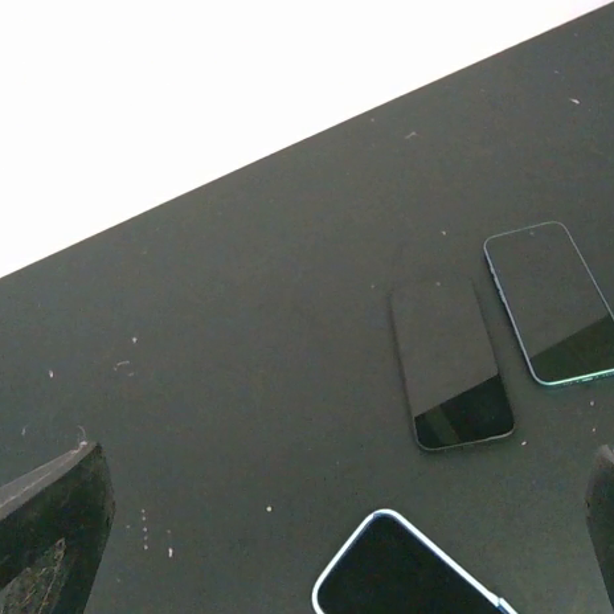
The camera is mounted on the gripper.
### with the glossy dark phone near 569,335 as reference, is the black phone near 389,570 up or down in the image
down

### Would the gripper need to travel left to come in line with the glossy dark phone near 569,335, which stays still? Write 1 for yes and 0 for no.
0

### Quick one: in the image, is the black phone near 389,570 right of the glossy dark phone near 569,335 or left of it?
left

